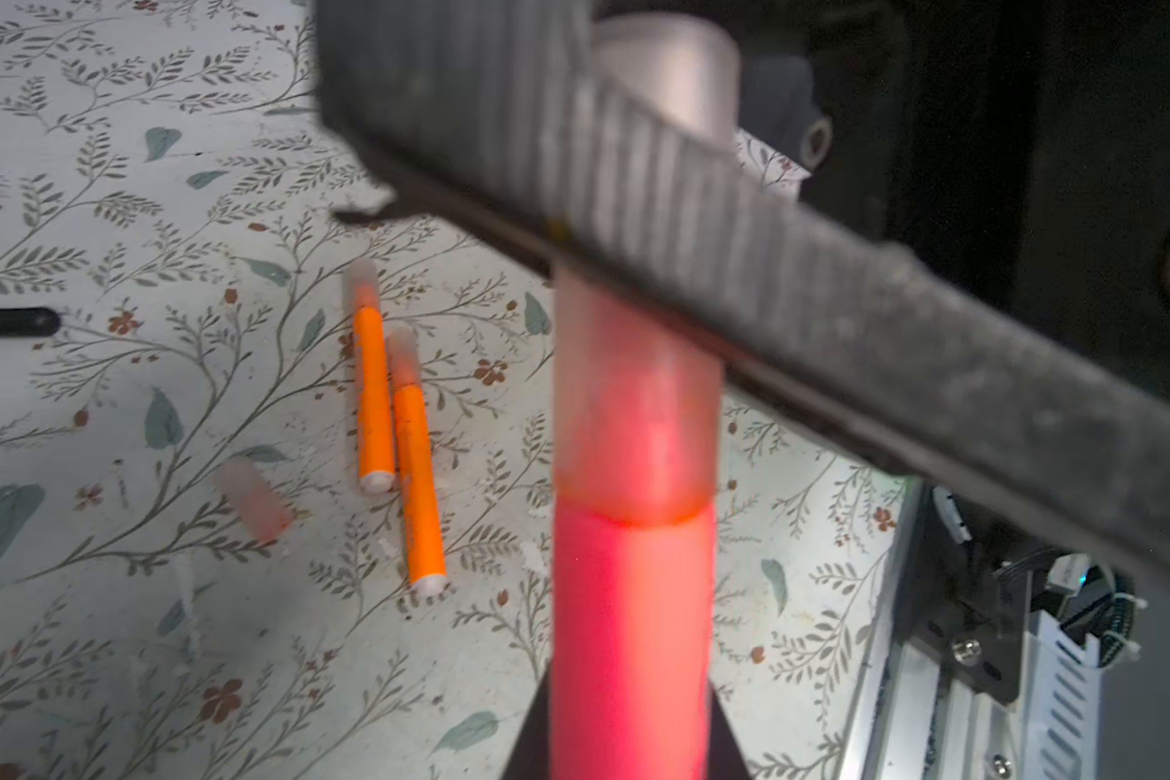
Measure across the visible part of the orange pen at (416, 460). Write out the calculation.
Real size ≈ 13.8 cm
Endpoints: (404, 327), (429, 596)
Size in the image = √((429 − 404)² + (596 − 327)²) = 270 px
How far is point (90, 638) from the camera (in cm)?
22.7
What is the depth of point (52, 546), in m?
0.240
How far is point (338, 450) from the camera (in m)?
0.294
